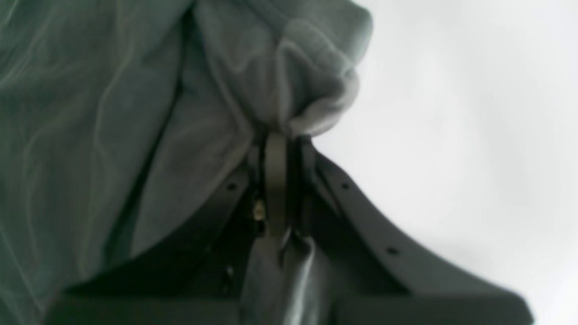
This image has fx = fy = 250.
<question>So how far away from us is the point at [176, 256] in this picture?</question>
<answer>2.2 inches</answer>
